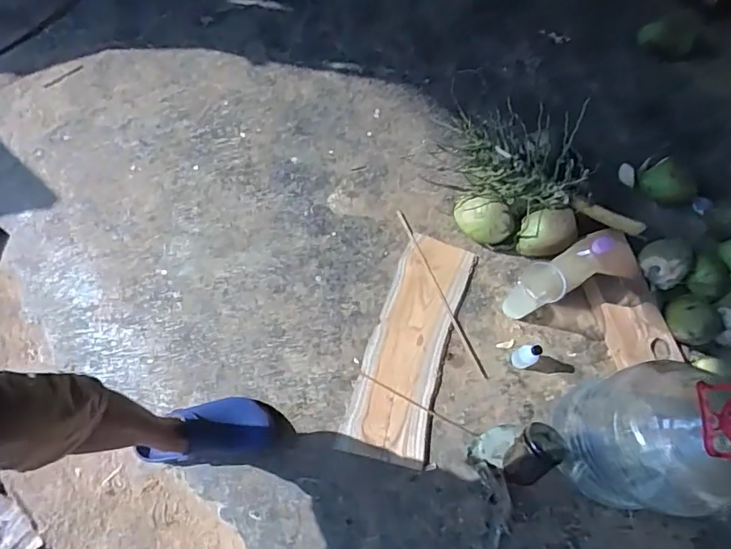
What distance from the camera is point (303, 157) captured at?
1230mm

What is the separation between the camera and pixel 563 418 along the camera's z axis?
3.183 feet

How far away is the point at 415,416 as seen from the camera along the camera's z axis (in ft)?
3.304

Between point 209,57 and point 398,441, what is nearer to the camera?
point 398,441

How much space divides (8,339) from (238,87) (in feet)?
2.674

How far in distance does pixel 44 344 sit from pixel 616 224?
130.7 centimetres

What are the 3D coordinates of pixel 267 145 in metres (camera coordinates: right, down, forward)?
(-0.249, -0.330, 1.225)

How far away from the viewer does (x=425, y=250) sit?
1.138m

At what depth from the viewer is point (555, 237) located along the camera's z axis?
3.548 ft

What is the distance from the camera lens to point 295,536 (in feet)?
3.035

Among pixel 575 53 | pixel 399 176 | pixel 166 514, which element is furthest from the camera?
pixel 575 53

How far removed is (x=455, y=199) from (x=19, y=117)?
1118 mm

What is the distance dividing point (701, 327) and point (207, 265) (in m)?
1.083

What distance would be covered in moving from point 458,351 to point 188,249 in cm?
65.9

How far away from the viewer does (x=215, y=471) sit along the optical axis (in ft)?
3.158

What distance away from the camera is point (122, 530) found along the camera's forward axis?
0.979m

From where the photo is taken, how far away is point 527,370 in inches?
42.02

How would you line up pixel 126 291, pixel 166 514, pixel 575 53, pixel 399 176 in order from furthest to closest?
1. pixel 575 53
2. pixel 399 176
3. pixel 126 291
4. pixel 166 514

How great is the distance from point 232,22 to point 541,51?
35.52 inches

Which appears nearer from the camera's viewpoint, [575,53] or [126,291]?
[126,291]

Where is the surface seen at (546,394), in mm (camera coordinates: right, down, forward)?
(395, 262, 1047)

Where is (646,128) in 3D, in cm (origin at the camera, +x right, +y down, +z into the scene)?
(74.4, -38.6, 127.1)
